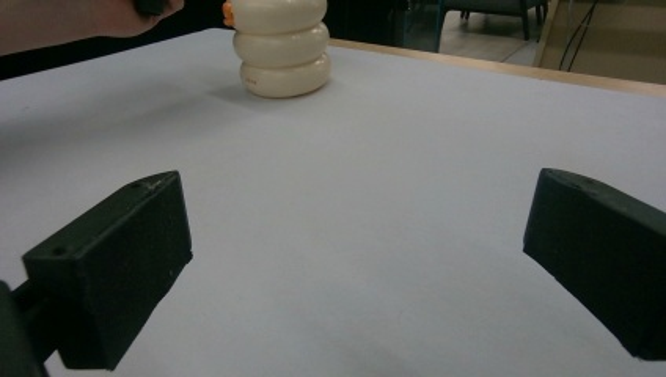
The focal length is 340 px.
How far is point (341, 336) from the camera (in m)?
0.150
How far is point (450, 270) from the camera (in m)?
0.173
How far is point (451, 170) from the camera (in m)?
0.243
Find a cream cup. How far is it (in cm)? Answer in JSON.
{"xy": [283, 49], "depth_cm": 33.3}
